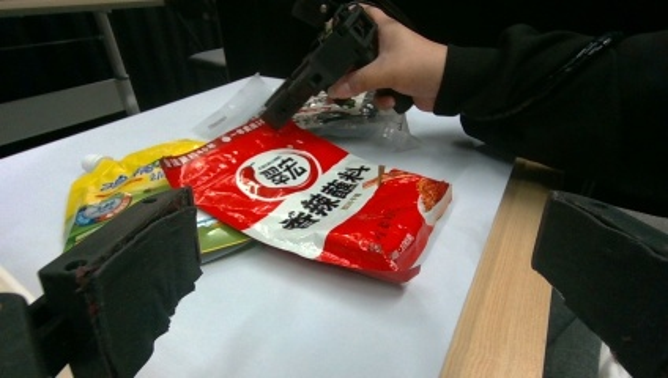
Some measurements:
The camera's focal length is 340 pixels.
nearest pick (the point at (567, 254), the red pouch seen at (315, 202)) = the point at (567, 254)
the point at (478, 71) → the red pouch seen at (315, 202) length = 18 cm
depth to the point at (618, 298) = 7 cm
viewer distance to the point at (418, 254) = 24 cm
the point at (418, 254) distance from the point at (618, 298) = 17 cm
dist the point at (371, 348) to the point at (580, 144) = 25 cm
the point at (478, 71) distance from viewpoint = 30 cm
